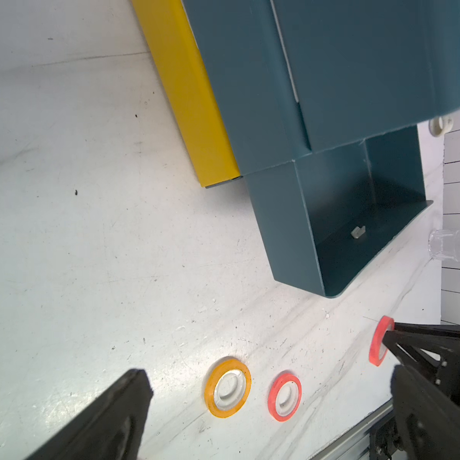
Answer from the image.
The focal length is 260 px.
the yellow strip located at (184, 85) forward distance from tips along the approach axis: 0.172 metres
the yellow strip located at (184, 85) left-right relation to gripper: left
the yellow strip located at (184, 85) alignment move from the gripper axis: left 0.060 metres; up 0.092 metres
